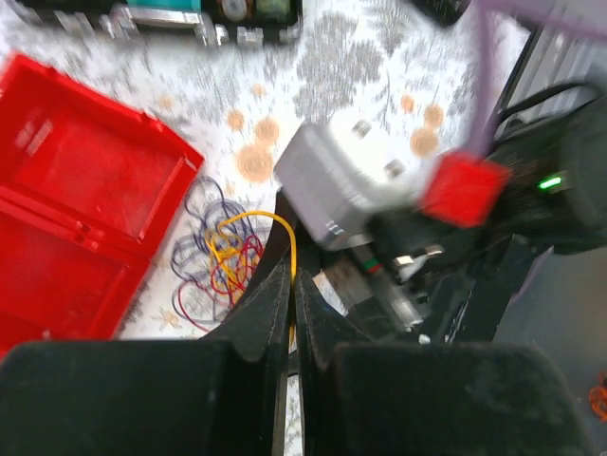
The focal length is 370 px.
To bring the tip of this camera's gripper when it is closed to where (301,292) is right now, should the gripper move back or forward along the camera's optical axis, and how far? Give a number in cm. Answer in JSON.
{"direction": "back", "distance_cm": 3.8}

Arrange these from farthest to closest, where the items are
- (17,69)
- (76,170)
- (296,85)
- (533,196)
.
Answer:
(296,85)
(76,170)
(17,69)
(533,196)

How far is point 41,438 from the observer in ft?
0.09

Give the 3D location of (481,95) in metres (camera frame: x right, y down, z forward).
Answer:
(0.252, -0.184, 0.500)

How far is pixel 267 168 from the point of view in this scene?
43.6cm

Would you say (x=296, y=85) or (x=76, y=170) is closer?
(x=76, y=170)

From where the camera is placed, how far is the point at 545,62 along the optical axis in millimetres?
518

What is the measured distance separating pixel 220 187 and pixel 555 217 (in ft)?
1.11

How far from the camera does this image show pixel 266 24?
0.41 meters

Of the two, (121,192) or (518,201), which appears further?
(121,192)

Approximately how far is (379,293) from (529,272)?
0.44 meters

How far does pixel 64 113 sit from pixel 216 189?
17.7 cm

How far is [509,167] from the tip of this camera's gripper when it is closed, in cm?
11.0

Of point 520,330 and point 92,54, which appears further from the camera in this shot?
point 520,330

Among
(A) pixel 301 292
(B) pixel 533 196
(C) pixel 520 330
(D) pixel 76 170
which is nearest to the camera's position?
(A) pixel 301 292

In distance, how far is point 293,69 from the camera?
0.45 metres

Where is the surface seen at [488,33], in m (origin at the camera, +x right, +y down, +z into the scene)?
(0.267, -0.273, 0.509)

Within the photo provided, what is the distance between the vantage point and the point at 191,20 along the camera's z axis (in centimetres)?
37.6

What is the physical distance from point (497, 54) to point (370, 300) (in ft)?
1.65

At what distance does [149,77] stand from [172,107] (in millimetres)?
42

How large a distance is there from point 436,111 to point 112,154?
1.312ft

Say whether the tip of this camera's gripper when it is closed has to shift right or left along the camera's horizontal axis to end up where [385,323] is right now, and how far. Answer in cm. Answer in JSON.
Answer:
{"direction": "right", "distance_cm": 4.1}

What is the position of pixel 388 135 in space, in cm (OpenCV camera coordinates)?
(11.7, -12.1, 47.0)

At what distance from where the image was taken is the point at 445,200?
11.7 cm

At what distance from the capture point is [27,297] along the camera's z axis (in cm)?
37.6

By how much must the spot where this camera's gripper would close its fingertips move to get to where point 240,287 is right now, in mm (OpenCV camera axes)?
(-61, 45, 272)

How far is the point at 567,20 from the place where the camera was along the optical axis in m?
0.53
